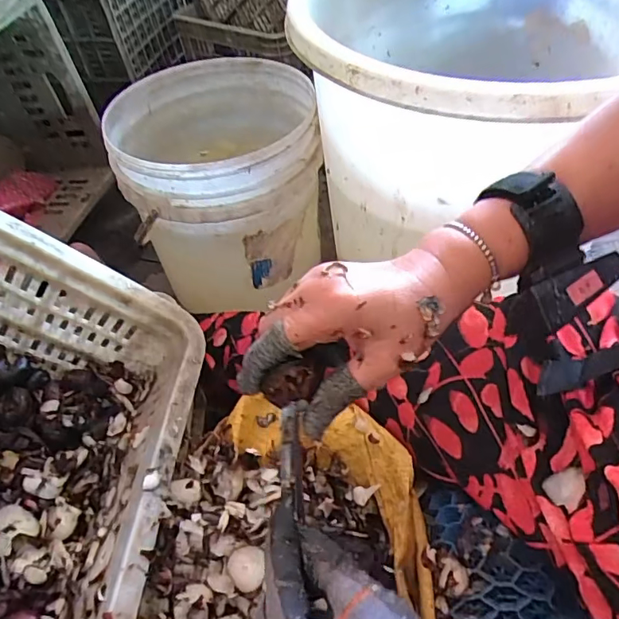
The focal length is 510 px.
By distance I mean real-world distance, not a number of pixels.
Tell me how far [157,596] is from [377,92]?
44.8 centimetres

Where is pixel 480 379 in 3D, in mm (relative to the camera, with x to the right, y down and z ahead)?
(139, 57, 414)

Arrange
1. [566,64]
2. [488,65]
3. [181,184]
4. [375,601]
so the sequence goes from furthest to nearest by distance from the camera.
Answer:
[488,65] → [566,64] → [181,184] → [375,601]

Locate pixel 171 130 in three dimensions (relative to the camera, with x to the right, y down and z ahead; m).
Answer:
(-0.232, -0.300, 0.854)

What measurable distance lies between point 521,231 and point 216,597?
1.060 feet

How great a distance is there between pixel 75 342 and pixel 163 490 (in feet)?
0.681

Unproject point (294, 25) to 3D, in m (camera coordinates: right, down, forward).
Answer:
(-0.016, -0.303, 0.543)

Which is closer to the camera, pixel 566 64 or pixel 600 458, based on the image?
pixel 600 458

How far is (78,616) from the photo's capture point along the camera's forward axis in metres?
0.357

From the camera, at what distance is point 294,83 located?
781 mm

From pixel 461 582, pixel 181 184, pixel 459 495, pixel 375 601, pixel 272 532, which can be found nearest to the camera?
pixel 375 601

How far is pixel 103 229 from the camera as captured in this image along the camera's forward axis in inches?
46.10

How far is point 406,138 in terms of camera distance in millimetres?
489

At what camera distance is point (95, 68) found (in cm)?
119.6

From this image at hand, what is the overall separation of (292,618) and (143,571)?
147 millimetres

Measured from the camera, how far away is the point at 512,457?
375 millimetres

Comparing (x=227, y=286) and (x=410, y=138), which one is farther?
(x=227, y=286)

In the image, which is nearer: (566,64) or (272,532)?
(272,532)

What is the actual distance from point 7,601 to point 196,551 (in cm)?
15.4

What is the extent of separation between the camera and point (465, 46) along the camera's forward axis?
78.3cm

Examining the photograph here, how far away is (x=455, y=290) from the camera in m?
0.302

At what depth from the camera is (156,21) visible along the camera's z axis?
1260 mm

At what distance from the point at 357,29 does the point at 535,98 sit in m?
0.408
